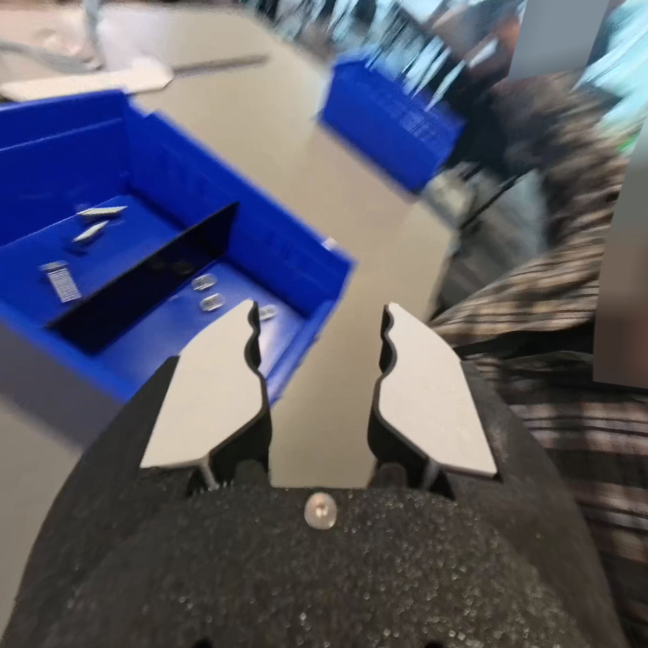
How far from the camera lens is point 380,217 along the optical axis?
1.686 ft

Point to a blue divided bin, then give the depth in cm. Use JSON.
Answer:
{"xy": [182, 196], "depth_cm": 31.4}

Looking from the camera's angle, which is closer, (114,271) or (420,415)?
(420,415)

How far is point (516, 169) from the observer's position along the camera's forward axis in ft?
6.087

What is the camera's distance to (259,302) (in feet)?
1.085

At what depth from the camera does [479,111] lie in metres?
1.703

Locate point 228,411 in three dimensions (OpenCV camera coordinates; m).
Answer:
(-0.025, 0.023, 0.072)

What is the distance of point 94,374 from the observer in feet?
0.506

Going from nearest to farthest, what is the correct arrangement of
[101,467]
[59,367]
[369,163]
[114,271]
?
1. [101,467]
2. [59,367]
3. [114,271]
4. [369,163]

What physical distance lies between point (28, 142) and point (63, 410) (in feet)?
0.719

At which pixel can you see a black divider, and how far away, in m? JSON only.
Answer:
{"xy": [151, 277], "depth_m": 0.237}

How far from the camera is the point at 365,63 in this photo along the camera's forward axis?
0.613m

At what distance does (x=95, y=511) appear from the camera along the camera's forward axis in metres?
0.052

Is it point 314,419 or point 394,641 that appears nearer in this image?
point 394,641

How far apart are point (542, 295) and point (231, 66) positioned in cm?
68.4

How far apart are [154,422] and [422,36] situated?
8.206ft

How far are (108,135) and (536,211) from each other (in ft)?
13.090

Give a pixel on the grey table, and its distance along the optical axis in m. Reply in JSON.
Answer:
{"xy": [245, 115], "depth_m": 0.485}

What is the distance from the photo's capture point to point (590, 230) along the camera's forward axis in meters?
0.370

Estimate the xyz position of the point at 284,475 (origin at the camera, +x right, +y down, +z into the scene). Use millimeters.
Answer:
(-38, 145, 259)
